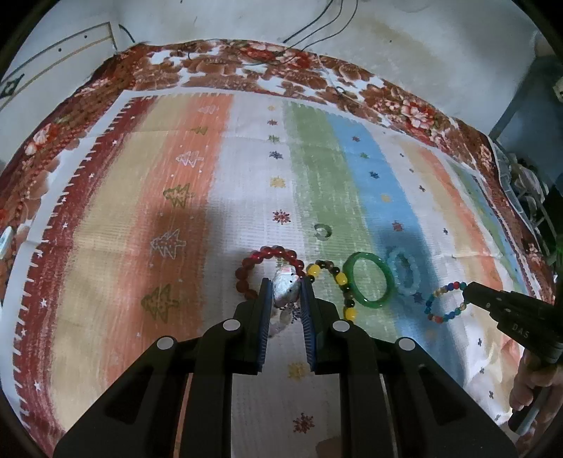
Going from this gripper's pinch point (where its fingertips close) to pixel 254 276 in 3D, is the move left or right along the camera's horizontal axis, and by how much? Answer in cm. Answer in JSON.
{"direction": "left", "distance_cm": 3.1}

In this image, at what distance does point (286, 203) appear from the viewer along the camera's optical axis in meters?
0.285

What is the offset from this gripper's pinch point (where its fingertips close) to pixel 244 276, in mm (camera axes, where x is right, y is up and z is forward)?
(-42, -10, 86)

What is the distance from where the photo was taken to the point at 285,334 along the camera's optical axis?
0.192 metres

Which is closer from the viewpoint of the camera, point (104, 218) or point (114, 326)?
point (114, 326)

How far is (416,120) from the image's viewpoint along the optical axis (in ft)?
2.174

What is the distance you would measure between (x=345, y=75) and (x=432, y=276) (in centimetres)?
76.2

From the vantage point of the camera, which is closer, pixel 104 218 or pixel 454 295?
pixel 104 218

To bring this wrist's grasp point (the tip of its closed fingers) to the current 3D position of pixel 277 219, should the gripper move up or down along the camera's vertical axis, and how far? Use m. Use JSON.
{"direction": "up", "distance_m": 0.051}

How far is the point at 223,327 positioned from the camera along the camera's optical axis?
0.231 ft

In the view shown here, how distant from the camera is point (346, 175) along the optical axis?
1.157 ft

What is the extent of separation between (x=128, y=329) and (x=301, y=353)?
16.8 centimetres

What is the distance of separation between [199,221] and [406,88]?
107.4cm

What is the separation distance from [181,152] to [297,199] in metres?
0.193

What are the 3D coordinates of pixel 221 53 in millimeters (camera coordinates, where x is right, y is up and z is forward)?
(-228, 640, 549)

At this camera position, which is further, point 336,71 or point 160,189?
point 336,71

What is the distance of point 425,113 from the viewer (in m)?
0.663

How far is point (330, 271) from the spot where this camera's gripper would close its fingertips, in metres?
0.126

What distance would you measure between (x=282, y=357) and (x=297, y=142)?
0.341 m

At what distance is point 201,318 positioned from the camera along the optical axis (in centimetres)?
18.0

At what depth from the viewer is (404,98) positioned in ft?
2.167

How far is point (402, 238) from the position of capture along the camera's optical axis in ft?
1.005

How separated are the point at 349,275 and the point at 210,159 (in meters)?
0.250

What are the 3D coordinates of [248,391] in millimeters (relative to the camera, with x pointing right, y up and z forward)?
(-32, -139, 151)

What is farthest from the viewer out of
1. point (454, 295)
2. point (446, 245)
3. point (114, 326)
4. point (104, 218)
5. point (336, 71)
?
point (336, 71)

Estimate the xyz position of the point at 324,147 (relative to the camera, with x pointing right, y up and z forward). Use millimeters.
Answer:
(74, 163, 386)

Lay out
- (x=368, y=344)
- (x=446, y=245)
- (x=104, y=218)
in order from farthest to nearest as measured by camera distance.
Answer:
(x=446, y=245) > (x=104, y=218) > (x=368, y=344)
